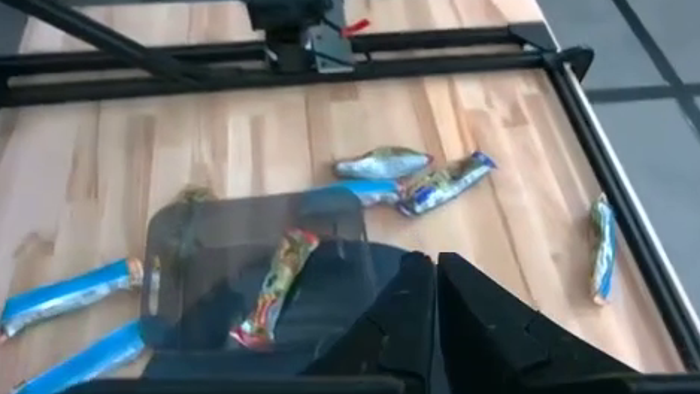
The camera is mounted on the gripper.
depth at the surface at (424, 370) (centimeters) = 6
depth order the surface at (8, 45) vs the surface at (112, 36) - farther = surface at (8, 45)
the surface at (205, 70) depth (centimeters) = 64
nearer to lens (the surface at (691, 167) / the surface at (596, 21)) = surface at (691, 167)
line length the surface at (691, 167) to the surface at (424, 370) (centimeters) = 200
